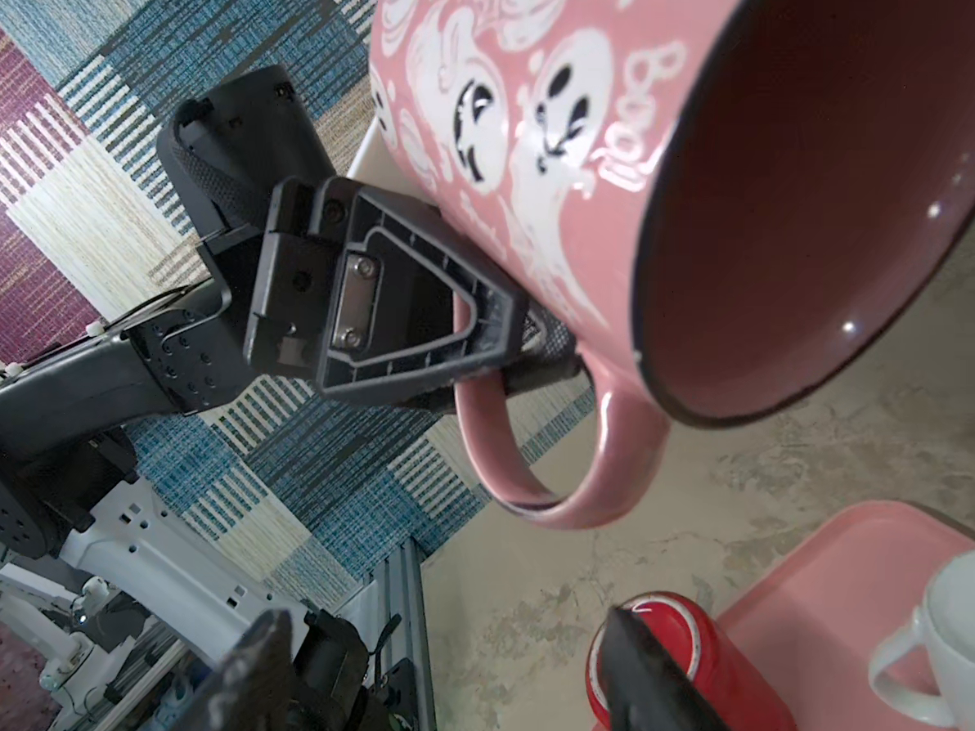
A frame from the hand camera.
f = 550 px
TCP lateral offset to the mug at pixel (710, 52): Right by 3.0 cm.
